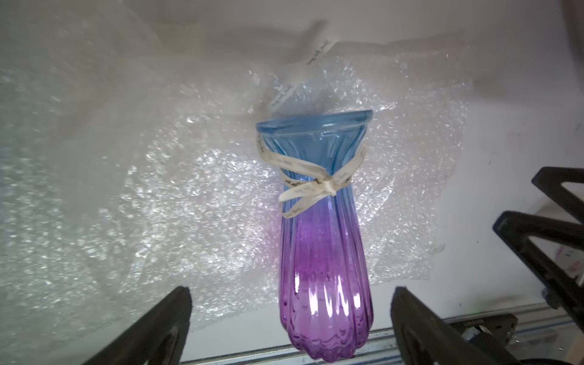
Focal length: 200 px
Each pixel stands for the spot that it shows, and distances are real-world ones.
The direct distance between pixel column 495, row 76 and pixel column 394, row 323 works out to 331 mm.
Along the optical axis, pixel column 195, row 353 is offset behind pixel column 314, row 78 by 78 mm.
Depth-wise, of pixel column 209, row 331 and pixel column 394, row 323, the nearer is pixel column 394, row 323.
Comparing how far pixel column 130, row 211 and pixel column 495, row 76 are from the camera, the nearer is pixel column 130, row 211.
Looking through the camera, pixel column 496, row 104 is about 272 mm away.
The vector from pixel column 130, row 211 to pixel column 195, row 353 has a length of 220 mm.
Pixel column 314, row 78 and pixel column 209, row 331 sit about 340 mm from each other.
